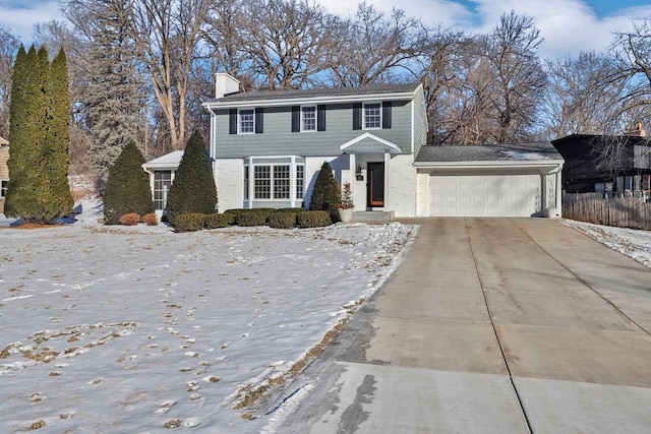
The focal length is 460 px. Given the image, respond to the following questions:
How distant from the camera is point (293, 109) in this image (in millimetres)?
20391

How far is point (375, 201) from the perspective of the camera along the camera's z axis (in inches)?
776

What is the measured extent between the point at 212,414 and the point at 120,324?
2740mm

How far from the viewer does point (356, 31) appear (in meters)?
34.0

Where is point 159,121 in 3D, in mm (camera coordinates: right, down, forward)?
(-14248, -8192, 39656)

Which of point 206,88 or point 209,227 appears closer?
point 209,227

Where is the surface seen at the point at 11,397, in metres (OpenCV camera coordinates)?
(-2.33, 1.35, 3.44)

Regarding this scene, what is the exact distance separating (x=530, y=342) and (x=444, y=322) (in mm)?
1024

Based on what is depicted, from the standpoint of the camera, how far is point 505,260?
10047 mm

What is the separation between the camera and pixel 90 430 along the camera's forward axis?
9.78ft

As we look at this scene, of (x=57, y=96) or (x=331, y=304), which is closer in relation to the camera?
(x=331, y=304)

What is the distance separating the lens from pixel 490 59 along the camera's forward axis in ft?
102

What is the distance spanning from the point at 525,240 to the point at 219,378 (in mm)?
10833

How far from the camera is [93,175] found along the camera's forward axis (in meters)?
31.0

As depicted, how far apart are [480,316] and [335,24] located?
31452 mm

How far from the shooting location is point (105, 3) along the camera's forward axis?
32281 mm

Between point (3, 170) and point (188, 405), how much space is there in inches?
1133

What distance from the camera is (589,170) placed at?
86.2 ft

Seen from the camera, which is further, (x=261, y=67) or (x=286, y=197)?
(x=261, y=67)

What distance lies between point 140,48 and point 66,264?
2694 cm

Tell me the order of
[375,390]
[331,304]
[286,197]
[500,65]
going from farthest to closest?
[500,65]
[286,197]
[331,304]
[375,390]

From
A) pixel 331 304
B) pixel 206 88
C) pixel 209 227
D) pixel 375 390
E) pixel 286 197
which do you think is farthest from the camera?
pixel 206 88

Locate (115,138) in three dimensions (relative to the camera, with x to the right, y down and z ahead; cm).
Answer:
(-1389, -518, 3061)
